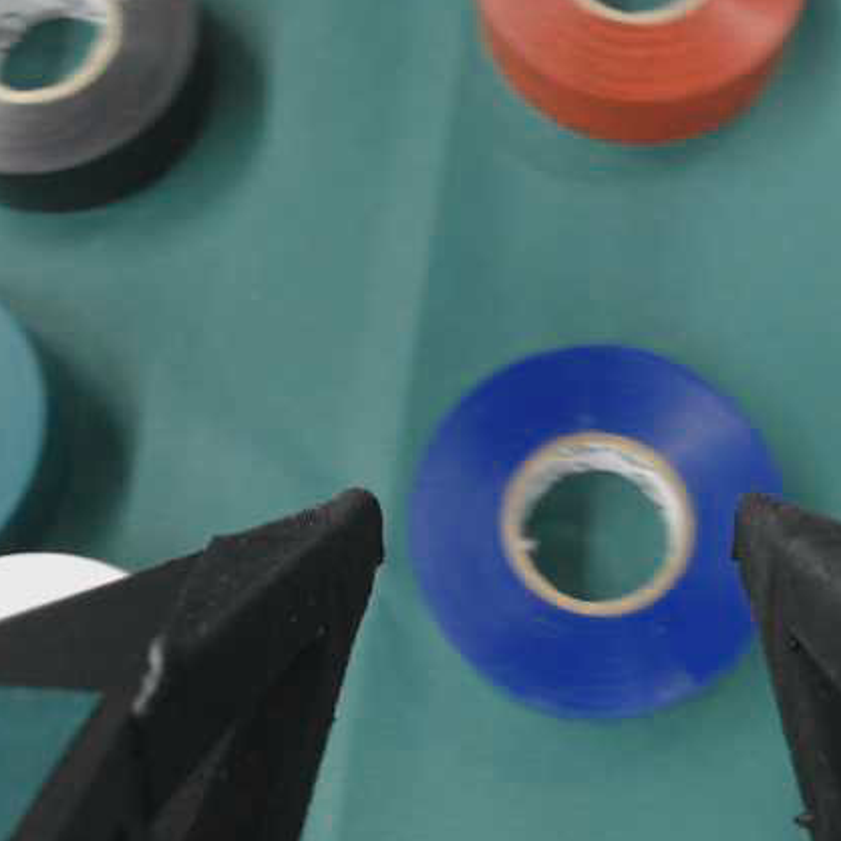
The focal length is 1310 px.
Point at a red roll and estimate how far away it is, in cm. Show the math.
Position in the image: (640, 69)
Edge pixels: (495, 61), (775, 61)
Span in the image = 775 − 495 = 280 px
Physical span ≈ 6.3 cm
Distance from the camera = focal length × physical span ÷ span in the image = 1310 × 6.3 ÷ 280 = 29.5 cm
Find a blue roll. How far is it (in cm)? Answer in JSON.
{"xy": [594, 622], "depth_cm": 25.2}
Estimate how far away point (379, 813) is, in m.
0.259
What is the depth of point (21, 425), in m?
0.262
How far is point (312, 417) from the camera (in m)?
0.282
